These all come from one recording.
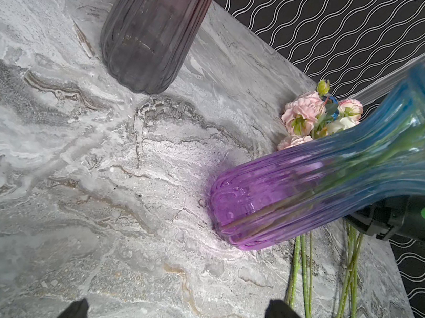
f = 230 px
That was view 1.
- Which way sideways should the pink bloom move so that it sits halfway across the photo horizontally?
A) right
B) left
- B
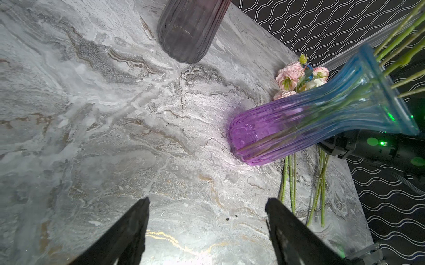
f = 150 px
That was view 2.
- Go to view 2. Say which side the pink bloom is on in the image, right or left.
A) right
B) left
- A
